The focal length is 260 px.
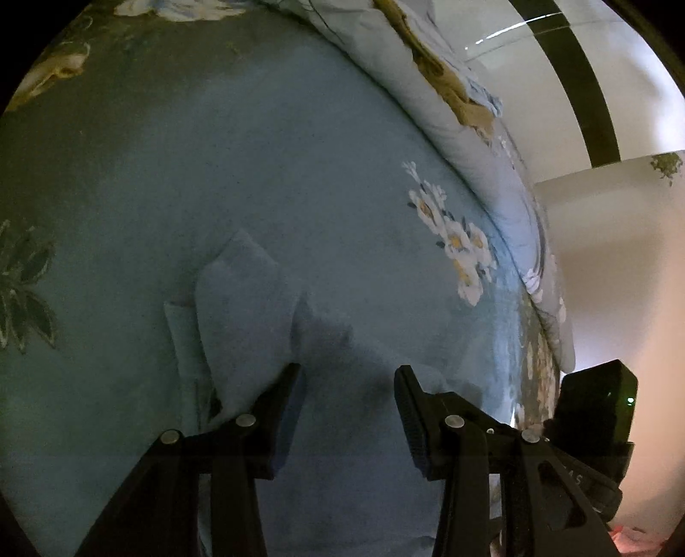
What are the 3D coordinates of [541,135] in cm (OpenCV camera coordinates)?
(125.4, -104.9, 108.3)

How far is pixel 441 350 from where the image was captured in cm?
23.1

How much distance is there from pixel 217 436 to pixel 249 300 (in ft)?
0.224

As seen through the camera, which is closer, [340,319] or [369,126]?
[340,319]

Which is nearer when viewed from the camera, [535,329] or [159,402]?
[159,402]

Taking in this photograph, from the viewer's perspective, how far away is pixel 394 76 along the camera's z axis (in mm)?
226

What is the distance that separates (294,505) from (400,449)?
0.087 m

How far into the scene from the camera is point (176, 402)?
9.2cm

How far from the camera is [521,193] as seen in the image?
0.526 meters

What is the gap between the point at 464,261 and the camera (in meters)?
0.298

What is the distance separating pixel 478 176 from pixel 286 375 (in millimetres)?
381

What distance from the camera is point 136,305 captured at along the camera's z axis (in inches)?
3.42

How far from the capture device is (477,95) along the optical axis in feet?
1.148

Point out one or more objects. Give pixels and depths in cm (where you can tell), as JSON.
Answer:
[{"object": "dark strip", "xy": [570, 77]}, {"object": "blue floral bedsheet", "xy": [214, 172], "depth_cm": 11.9}, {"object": "rolled floral quilt", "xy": [450, 107], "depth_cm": 28.1}, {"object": "light blue garment", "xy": [244, 309], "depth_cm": 11.7}]

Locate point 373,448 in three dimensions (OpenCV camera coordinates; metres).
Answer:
(0.018, 0.100, 0.153)

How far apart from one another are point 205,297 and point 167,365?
0.036 meters

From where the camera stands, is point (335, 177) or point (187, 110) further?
point (335, 177)

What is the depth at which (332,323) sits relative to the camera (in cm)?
15.2
